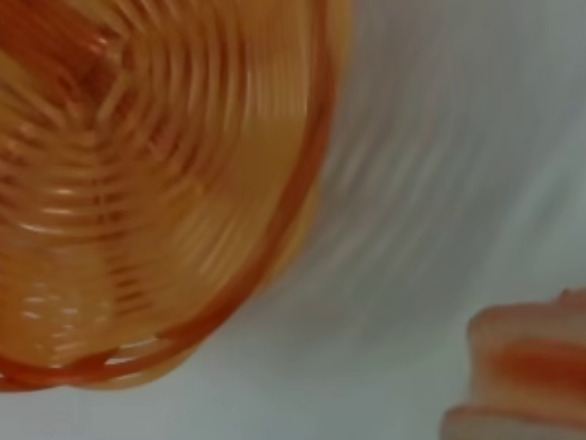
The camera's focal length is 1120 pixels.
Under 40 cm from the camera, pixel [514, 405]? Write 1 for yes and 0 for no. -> 1
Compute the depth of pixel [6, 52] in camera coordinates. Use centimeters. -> Approximately 21.1 cm.
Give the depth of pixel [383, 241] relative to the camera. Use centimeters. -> Estimated at 20.7 cm.
